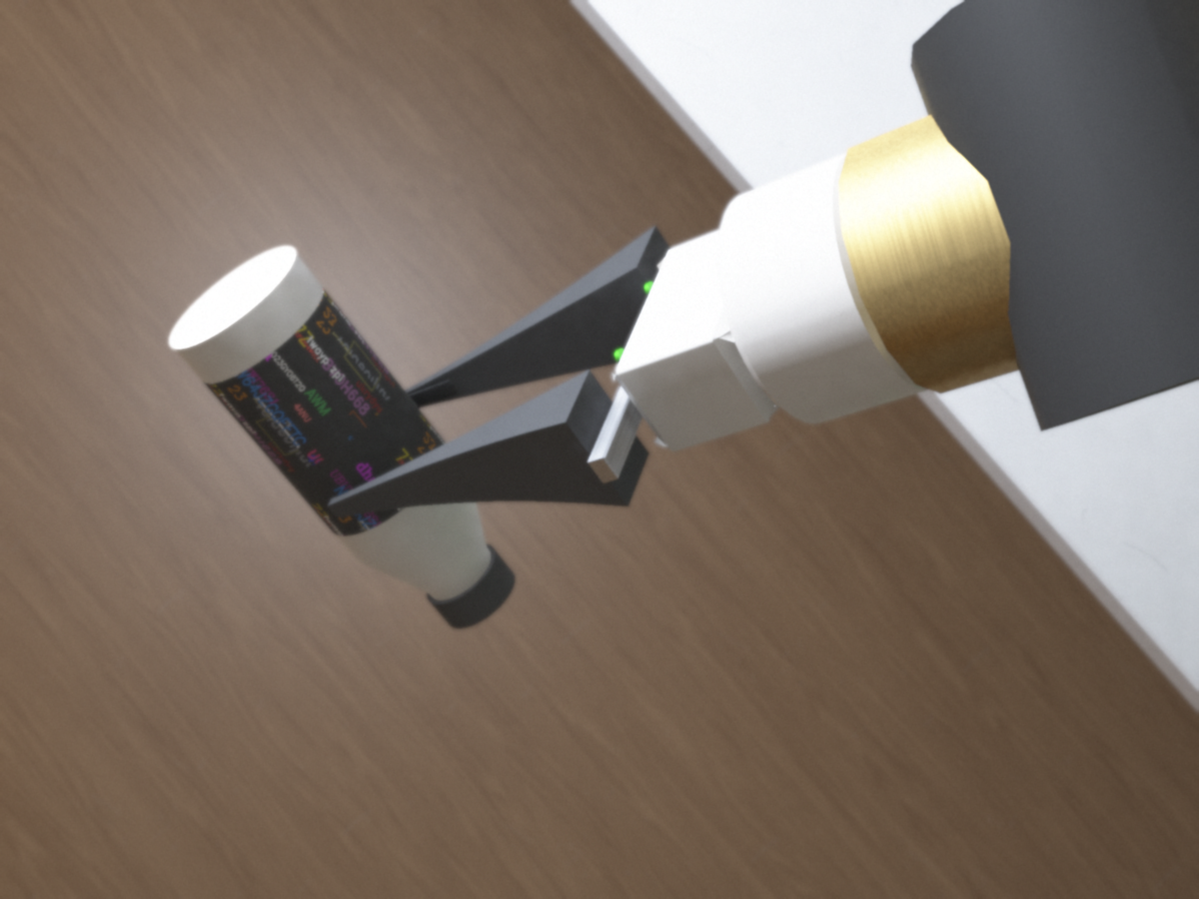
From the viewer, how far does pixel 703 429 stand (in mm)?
465

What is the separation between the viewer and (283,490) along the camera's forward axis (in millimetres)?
1469

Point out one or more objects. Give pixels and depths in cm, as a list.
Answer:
- bottle [337, 428]: 52.6 cm

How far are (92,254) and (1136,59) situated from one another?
4.139ft

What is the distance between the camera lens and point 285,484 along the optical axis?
1.470 metres

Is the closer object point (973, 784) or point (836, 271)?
point (836, 271)

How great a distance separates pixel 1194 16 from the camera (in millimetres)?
367

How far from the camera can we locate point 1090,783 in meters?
1.469

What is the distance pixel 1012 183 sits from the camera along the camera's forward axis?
38.8 centimetres

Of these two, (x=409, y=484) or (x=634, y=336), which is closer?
(x=634, y=336)

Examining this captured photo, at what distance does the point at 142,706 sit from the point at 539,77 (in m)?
0.672

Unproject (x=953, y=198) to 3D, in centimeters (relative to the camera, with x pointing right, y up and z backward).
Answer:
(8.7, 6.2, -40.3)

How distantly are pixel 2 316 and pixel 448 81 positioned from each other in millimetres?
456

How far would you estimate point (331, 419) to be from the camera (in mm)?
524

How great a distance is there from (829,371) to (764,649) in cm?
105.8

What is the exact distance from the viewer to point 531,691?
1459 mm

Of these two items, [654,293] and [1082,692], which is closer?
[654,293]

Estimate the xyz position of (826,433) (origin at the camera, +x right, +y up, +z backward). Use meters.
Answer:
(0.207, 0.015, -1.493)
